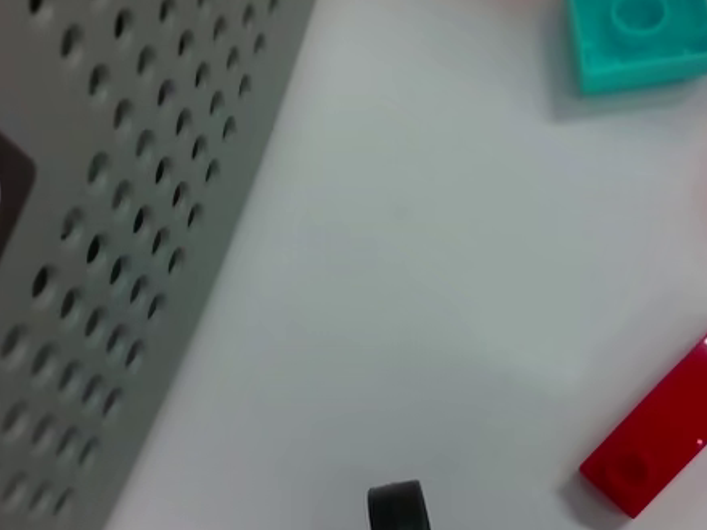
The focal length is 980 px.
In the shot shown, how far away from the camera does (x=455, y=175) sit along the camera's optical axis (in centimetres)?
23.8

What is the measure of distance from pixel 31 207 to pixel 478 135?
125mm

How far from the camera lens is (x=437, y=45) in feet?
0.821

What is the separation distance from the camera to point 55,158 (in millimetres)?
148

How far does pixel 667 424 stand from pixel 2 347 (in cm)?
13.1

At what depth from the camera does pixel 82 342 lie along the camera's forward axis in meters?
0.171

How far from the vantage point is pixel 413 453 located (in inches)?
8.52

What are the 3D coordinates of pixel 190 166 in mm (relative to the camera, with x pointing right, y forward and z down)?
(-32, 193, -19)

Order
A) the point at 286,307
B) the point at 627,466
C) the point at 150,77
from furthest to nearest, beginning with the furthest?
the point at 286,307 > the point at 627,466 > the point at 150,77

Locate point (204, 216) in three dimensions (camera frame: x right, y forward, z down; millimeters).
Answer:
(-31, 208, -10)

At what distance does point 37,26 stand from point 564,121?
14.0 centimetres

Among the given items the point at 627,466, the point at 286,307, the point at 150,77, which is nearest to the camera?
the point at 150,77

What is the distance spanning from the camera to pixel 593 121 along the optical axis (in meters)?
0.238

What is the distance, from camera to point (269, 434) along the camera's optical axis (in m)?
0.222

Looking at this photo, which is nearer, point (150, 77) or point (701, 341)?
point (150, 77)

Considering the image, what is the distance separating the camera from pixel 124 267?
17.8 centimetres

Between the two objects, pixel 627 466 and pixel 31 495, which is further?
pixel 627 466

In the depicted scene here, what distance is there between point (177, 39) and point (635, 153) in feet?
0.377

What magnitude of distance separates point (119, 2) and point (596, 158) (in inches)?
4.91

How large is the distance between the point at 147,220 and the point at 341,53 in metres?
0.091

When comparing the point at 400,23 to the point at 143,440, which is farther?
the point at 400,23

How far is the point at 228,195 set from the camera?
0.220 m

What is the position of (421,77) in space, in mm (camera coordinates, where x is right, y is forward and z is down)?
(17, 248, -47)
